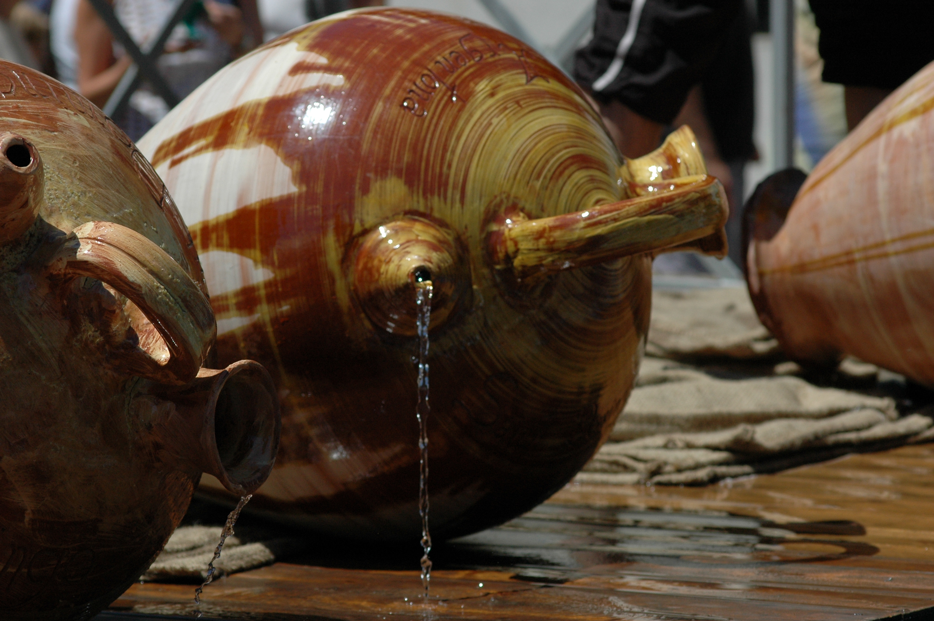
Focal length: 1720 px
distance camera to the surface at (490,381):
1006 mm
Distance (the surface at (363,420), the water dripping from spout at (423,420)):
35 mm
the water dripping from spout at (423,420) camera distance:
1002 mm
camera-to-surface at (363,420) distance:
1004 mm
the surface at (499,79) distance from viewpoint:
1043 mm
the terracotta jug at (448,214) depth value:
998 mm
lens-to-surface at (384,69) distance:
1030 mm
